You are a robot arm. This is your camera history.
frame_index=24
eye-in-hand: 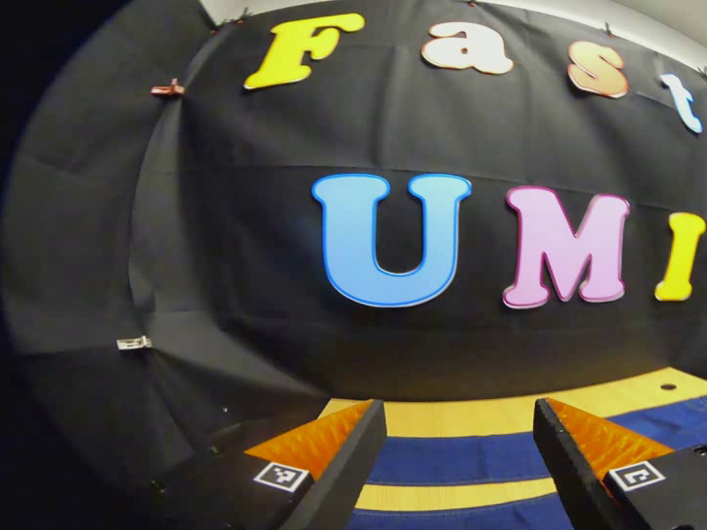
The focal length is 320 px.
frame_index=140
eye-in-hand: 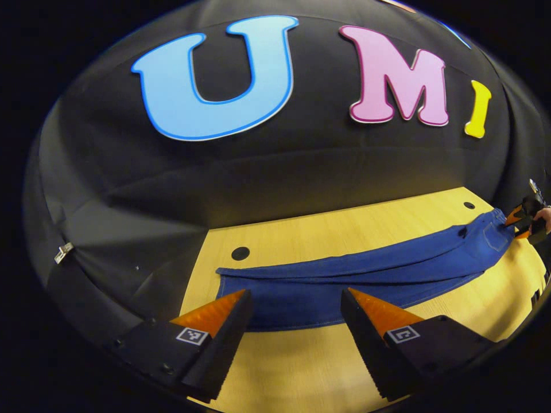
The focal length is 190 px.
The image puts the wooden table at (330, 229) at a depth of 49.7 cm.
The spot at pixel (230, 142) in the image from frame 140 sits 34.5 cm from the camera.
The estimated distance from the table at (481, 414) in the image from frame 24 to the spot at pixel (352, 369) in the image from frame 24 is 34.8 cm.
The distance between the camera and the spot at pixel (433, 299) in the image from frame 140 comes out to 22.7 cm.
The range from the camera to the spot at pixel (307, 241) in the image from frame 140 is 47.9 cm.
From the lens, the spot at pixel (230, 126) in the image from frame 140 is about 31.4 cm away.
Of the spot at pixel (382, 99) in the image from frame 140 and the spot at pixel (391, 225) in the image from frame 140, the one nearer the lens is the spot at pixel (382, 99) in the image from frame 140.
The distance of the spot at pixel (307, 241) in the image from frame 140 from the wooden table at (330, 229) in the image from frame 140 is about 7.9 cm.
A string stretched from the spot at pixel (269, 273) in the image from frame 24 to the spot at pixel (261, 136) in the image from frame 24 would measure 38.3 cm.
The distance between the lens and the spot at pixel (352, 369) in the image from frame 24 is 74.2 cm.
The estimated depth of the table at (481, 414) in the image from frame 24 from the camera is 64.3 cm.
